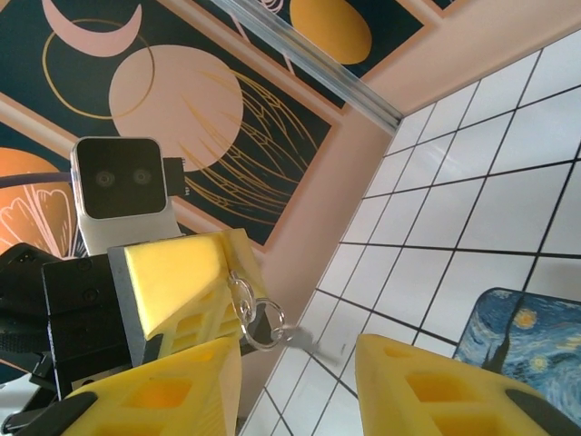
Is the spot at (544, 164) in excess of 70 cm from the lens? No.
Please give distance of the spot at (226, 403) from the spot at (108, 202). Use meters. 0.142 m.
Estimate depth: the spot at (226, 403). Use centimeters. 7.7 cm.
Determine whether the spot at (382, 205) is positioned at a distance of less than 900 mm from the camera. Yes.
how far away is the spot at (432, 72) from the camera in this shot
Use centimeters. 65.2 cm.
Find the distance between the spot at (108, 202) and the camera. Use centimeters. 18.4 cm.
